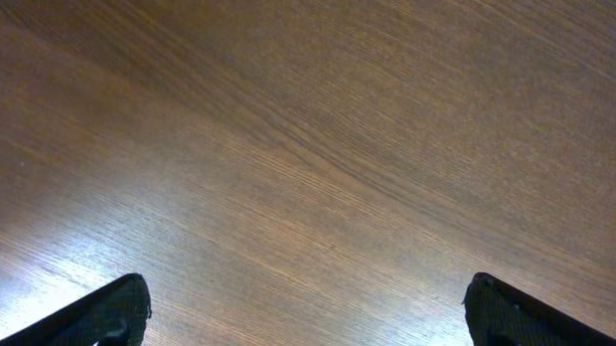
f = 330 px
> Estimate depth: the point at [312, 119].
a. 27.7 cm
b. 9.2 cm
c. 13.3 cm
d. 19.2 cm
a
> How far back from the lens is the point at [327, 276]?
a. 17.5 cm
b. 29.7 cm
b
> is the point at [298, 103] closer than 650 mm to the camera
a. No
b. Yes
b
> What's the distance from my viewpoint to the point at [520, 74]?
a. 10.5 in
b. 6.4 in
a
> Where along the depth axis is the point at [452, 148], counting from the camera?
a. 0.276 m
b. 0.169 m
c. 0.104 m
a
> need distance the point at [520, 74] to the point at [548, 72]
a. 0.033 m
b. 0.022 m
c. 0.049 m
b
